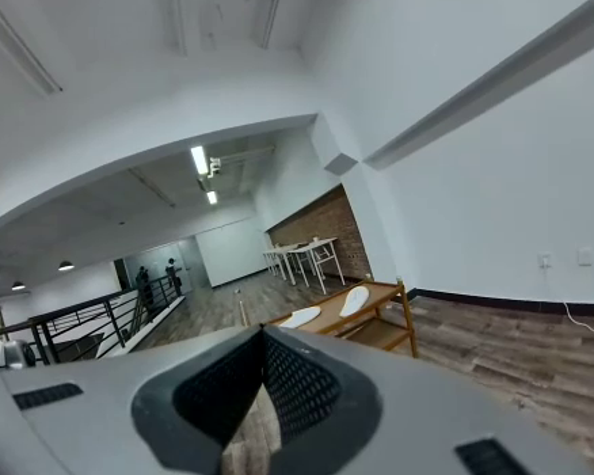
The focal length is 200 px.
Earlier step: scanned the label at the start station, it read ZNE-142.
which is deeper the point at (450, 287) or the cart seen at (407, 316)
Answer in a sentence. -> That would be the point at (450, 287).
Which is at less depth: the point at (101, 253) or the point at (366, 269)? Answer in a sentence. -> The closer one is the point at (366, 269).
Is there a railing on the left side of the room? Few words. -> Yes, a dark railing.
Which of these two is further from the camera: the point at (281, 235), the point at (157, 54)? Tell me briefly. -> Looks like the point at (281, 235).
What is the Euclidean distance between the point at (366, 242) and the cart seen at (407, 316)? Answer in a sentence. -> It's about 1.45 metres.
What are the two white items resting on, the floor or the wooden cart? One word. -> Cart
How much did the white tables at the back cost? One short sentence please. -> I can't tell the price of the tables from a photo.
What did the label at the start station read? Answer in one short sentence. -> The label read ZNE-142.
